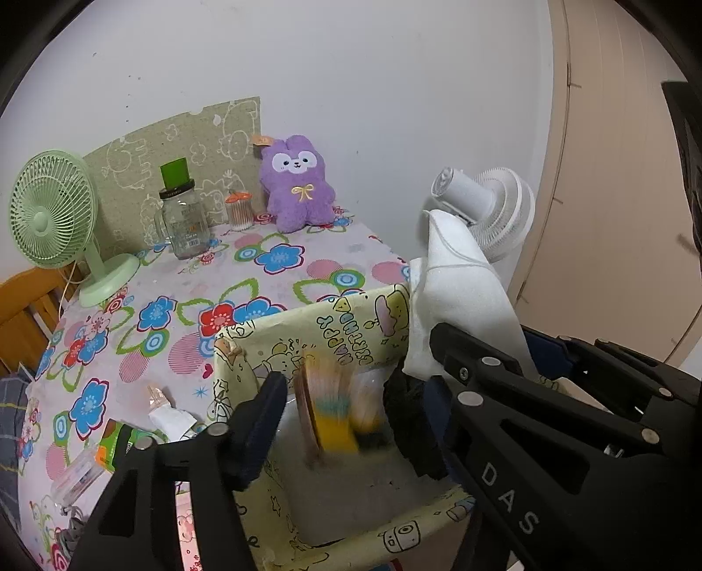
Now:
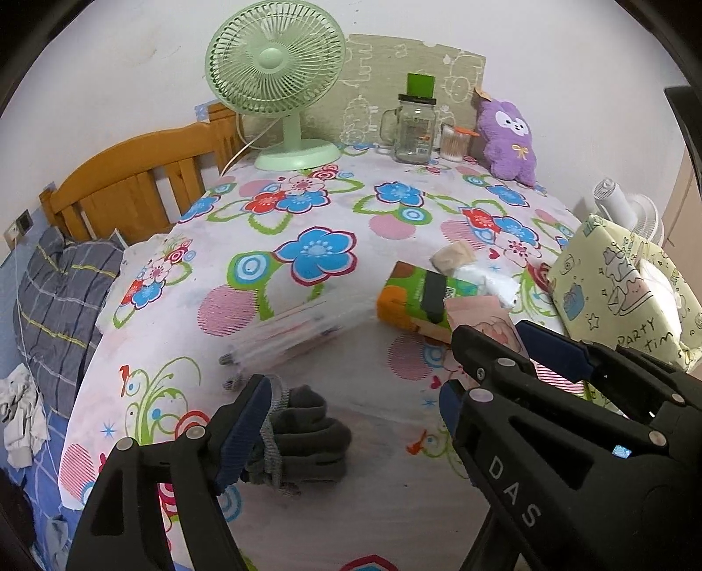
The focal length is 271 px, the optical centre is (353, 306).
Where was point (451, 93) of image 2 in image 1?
[229, 154]
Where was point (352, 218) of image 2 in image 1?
[113, 363]
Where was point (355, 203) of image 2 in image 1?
[120, 341]
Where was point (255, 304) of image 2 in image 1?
[64, 456]
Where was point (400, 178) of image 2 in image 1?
[168, 288]
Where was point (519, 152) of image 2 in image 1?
[301, 194]
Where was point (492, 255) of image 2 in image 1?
[206, 373]
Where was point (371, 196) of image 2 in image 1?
[133, 327]
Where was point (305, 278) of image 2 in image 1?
[82, 433]
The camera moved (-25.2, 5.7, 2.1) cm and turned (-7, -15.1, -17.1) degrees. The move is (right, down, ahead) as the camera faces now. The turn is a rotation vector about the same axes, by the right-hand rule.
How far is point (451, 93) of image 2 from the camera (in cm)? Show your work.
Same point in image 1: (229, 154)
Lens distortion: too large to triangulate
Estimated depth: about 45.0 cm
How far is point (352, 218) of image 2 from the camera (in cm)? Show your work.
Same point in image 1: (113, 363)
Lens distortion: too large to triangulate
Estimated depth: about 31.0 cm
